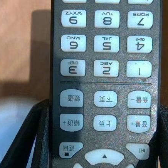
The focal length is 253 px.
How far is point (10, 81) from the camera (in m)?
0.21
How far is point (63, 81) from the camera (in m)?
0.09
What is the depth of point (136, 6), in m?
0.08
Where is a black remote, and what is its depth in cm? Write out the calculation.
Pixel: (105, 91)
Edges: (51, 112), (157, 113)
Size in the image = √((157 - 51)² + (113 - 112)²) = 106 px
Actual size ≈ 3.6 cm
Distance = focal length × actual size / size in the image = 253 × 3.6 / 106 = 8.6 cm
